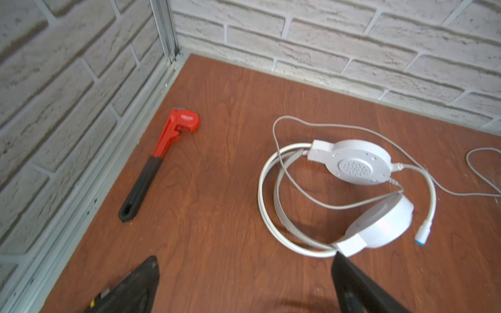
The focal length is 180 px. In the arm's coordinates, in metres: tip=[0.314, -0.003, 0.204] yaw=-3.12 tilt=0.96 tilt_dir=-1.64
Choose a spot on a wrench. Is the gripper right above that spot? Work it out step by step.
Wrench: at (162, 146)
Going straight down, the gripper lands at: (227, 263)
Offset right in the image ≈ -0.129 m
Offset up in the image ≈ 0.182 m
Image right, in the arm's axes = (cos(yaw), sin(yaw)) = (cos(-3.12), sin(-3.12)) = (-1.000, -0.022)
Image up, in the arm's axes = (-sin(yaw), cos(yaw)) = (0.022, -1.000)
Move = offset right · image right + offset up · image up = -0.129 · (-1.000, -0.022) + 0.182 · (0.022, -1.000) = (0.133, -0.179) m
New position = tip + move = (0.314, -0.003) + (0.133, -0.179) = (0.447, -0.182) m
Distance to move = √(0.133² + (-0.179)²) = 0.223 m
Lined up (within 0.02 m)? 0.223 ≥ 0.02, so no
